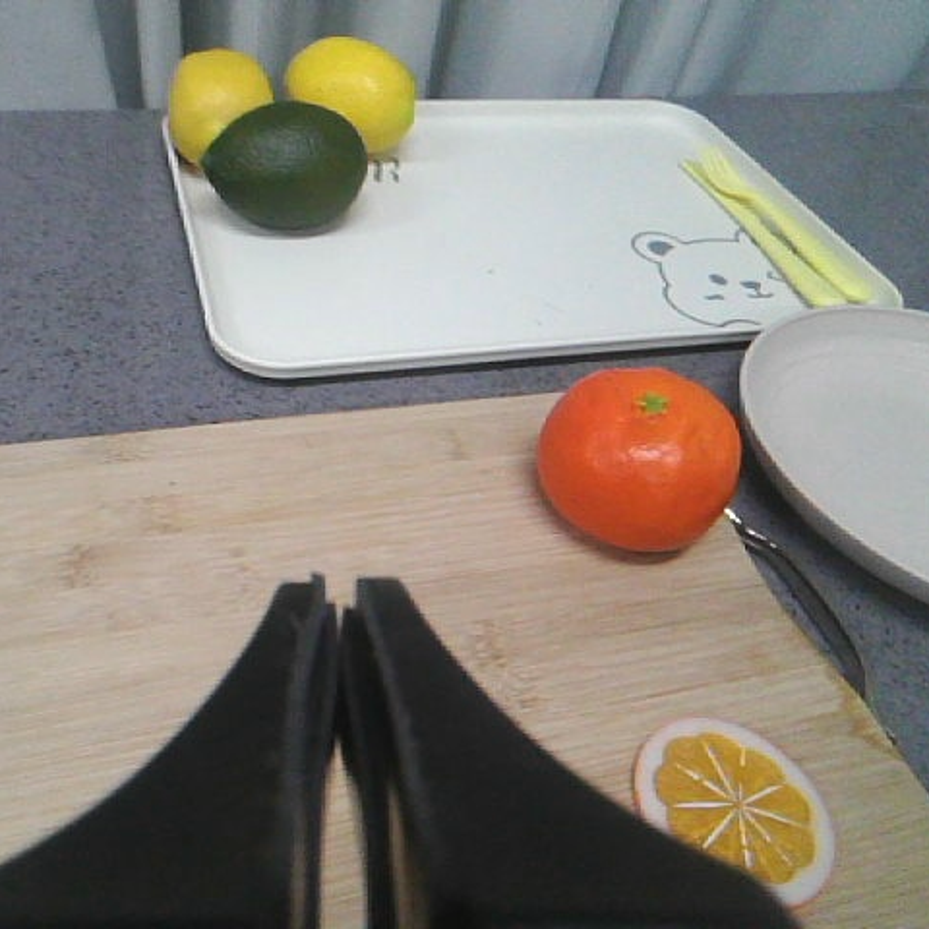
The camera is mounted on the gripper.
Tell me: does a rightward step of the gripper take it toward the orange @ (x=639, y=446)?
yes

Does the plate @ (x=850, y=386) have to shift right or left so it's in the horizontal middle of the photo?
left

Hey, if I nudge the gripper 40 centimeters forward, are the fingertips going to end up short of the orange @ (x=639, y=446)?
no

